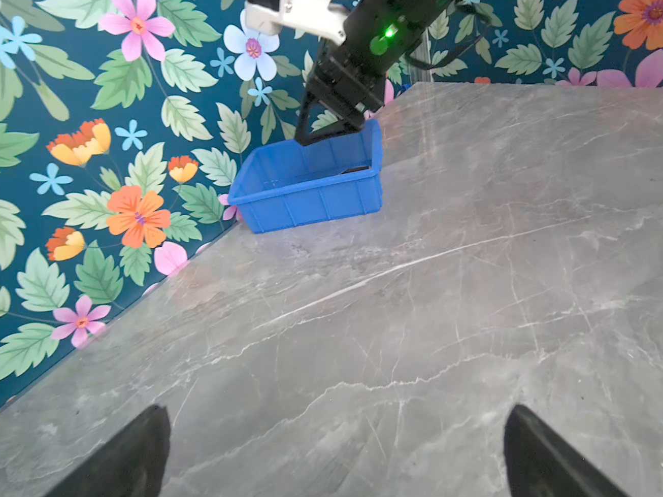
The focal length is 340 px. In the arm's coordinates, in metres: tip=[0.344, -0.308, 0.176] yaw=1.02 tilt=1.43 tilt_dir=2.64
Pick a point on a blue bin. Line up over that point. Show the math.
Blue bin: at (282, 200)
Going straight down, the gripper lands: below the picture
Offset right in the picture ≈ -0.106 m
Offset up in the picture ≈ 0.329 m
Picture right, in the arm's axes = (cos(yaw), sin(yaw)) = (cos(1.02), sin(1.02)) = (0.523, 0.852)
Picture up, in the arm's axes = (-sin(yaw), cos(yaw)) = (-0.852, 0.523)
Move = offset right · picture right + offset up · picture up = -0.106 · (0.523, 0.852) + 0.329 · (-0.852, 0.523) = (-0.336, 0.082) m
New position = tip + move = (0.344, -0.308) + (-0.336, 0.082) = (0.008, -0.226) m
Length of the move = √((-0.336)² + 0.082²) = 0.346 m
Lined up already (within 0.02 m)? 0.346 ≥ 0.02, so no
